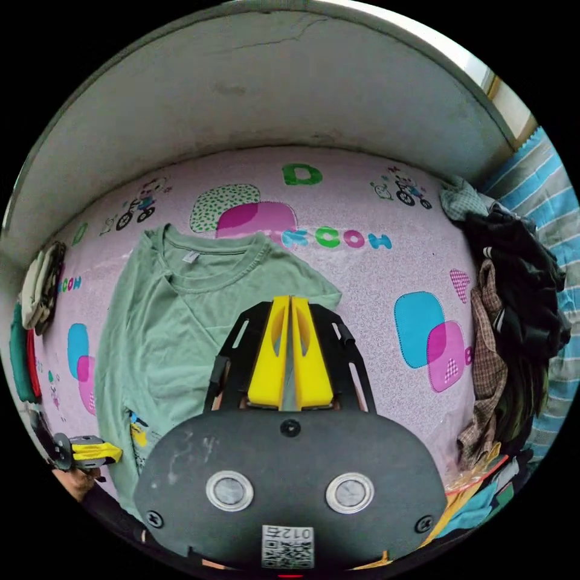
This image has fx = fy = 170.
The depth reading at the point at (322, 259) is 10.8 inches.
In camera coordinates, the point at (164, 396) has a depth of 7.5 inches.
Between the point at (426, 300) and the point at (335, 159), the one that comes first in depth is the point at (426, 300).
